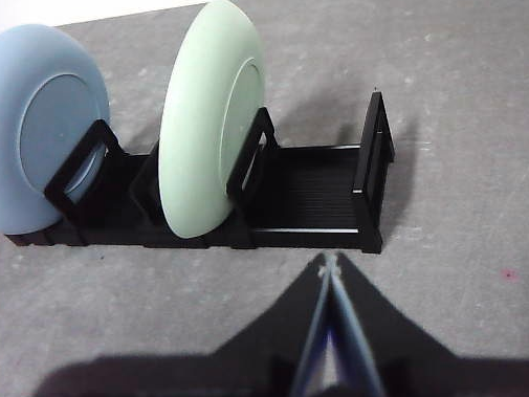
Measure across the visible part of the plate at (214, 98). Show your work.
Physical size ≈ 18.0 cm
Opposite edges: (174, 233), (240, 9)
Size in the image = √((240 − 174)² + (233 − 9)²) = 234 px
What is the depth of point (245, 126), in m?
0.417
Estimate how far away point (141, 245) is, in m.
0.471
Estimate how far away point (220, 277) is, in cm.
42.0
